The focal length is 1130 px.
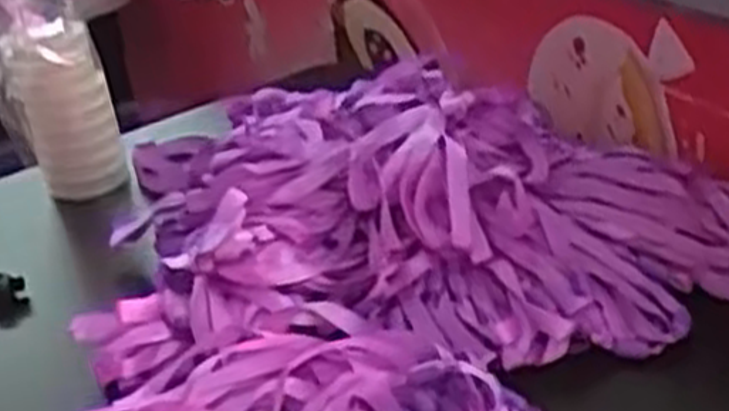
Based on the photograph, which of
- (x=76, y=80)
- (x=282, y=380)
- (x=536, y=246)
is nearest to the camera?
(x=282, y=380)

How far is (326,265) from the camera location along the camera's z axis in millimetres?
559

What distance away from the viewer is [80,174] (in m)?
0.756

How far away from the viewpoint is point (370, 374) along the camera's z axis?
48.2 centimetres

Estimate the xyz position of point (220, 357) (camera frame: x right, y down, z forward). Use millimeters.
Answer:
(-61, 65, 501)

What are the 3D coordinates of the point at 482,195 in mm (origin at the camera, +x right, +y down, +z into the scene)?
(59, -5, 563)

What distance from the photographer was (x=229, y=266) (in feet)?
1.766

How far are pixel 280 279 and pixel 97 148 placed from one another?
0.815 ft

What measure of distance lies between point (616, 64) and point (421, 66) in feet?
0.402

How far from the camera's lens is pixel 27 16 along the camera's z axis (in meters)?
0.683

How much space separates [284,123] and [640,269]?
8.30 inches

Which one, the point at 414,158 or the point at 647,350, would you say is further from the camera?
the point at 414,158

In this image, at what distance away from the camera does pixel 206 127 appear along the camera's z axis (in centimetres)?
75.4

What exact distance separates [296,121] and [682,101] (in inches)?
8.62

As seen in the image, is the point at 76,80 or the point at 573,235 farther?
the point at 76,80

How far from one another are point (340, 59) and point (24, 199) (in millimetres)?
325

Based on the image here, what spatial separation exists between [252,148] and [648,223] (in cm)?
21.8

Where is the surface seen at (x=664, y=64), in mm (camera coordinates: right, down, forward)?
(173, -81, 638)

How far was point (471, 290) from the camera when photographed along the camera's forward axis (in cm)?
52.7

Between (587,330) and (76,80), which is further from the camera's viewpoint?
(76,80)

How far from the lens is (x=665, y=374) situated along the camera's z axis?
50.3cm

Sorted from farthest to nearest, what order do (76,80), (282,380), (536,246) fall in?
(76,80), (536,246), (282,380)

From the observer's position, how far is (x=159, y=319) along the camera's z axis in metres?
0.528
